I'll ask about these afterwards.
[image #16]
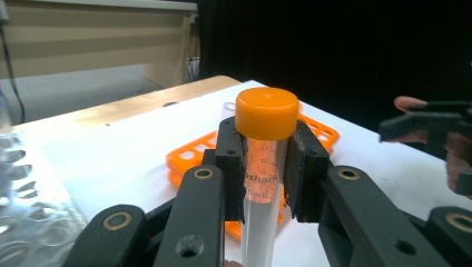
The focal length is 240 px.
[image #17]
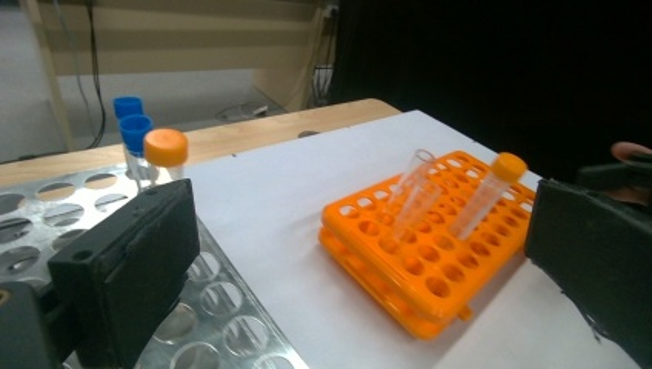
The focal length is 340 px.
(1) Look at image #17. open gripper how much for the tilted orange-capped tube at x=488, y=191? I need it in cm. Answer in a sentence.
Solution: My estimate is 1.7 centimetres.
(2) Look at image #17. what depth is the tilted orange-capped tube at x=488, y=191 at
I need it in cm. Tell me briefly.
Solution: Estimated at 24.3 centimetres.
